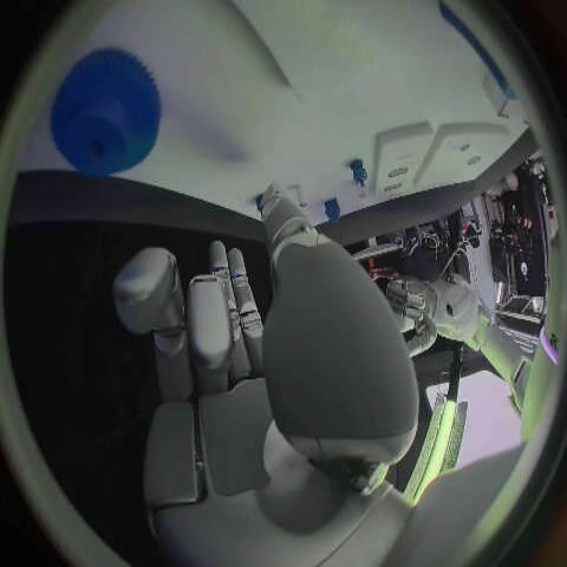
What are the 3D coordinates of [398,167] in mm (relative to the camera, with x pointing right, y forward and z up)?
(125, 122, 98)

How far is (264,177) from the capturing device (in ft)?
0.443

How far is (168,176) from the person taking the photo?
9.5 cm

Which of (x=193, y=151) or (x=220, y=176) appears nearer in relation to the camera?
(x=193, y=151)

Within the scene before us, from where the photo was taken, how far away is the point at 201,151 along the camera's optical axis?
3.45 inches

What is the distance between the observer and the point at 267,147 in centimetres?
10.1

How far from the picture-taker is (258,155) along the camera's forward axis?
10.7cm

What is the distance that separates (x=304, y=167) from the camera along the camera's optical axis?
0.131m

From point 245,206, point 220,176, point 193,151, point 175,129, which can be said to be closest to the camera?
point 175,129

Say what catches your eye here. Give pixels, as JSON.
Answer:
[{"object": "blue gear", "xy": [106, 112]}]

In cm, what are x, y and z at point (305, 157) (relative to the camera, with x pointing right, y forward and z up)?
(2.2, 11.9, 8.6)

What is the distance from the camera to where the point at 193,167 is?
0.098 meters

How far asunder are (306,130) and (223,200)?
10.0 centimetres

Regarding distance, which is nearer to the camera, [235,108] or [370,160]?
[235,108]

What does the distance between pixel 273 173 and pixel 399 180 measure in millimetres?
155

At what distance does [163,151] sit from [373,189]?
0.234 metres

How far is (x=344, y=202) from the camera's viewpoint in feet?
0.716
